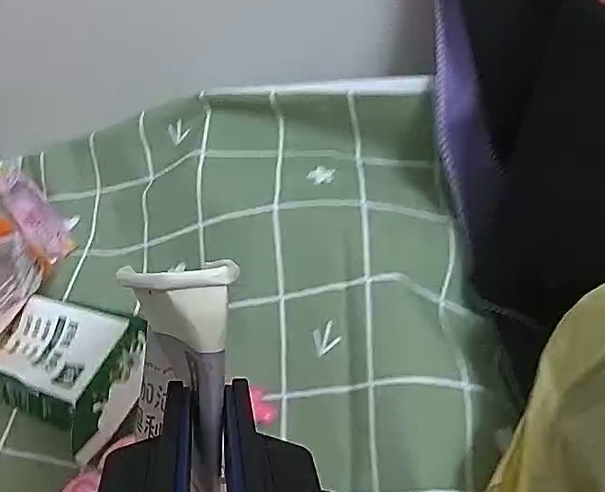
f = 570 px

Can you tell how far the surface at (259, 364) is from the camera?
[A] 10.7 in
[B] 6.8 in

A

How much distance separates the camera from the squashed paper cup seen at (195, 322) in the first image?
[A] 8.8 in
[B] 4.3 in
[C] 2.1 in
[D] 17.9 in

B

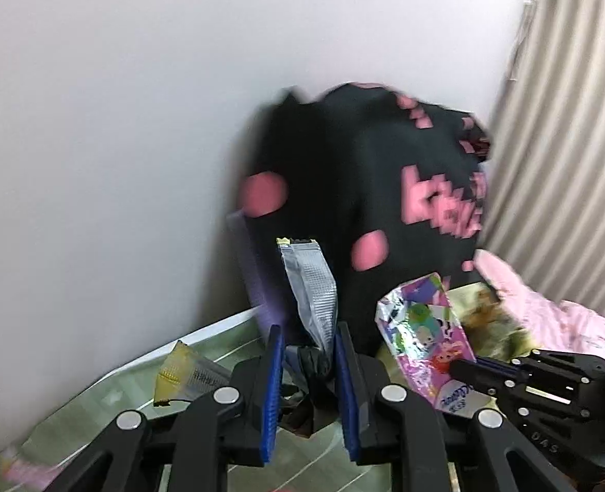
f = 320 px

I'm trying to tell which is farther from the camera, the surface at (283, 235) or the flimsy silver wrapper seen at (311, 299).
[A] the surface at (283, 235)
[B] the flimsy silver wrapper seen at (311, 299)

A

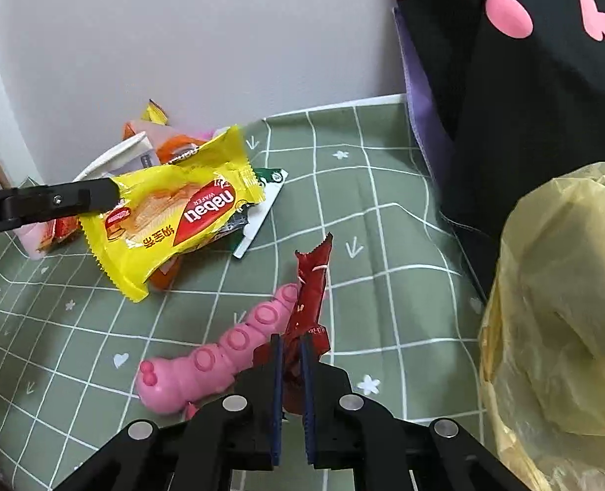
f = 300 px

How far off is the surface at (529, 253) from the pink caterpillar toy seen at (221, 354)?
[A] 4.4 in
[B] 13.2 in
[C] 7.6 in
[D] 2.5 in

C

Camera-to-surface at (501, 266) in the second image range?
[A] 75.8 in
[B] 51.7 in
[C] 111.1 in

B

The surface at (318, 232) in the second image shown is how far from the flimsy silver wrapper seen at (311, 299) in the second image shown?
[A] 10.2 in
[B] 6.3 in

B

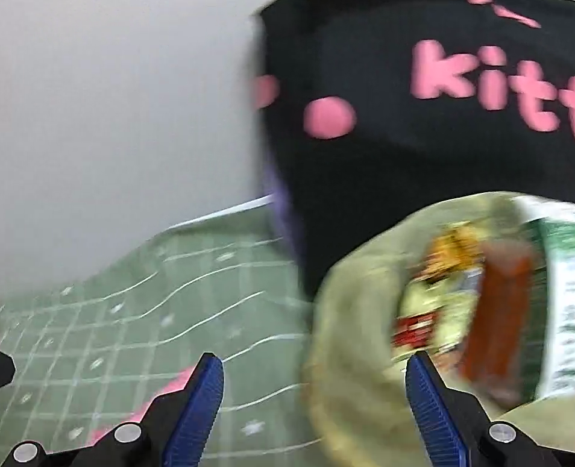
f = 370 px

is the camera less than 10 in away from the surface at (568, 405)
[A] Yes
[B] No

A

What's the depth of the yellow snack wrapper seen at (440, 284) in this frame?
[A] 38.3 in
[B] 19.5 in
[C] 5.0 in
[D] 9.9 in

D

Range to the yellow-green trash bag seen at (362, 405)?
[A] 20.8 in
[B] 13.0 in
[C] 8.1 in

C

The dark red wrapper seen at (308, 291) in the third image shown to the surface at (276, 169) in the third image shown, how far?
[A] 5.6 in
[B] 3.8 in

A

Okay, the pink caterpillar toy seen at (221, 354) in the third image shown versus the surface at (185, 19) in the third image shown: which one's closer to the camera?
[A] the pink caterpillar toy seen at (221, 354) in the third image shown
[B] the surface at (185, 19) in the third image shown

A

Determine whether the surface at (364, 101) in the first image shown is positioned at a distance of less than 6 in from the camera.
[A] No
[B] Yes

A

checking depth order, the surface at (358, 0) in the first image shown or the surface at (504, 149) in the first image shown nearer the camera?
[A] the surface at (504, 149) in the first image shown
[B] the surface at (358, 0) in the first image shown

A

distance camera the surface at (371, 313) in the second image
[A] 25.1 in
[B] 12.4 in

B

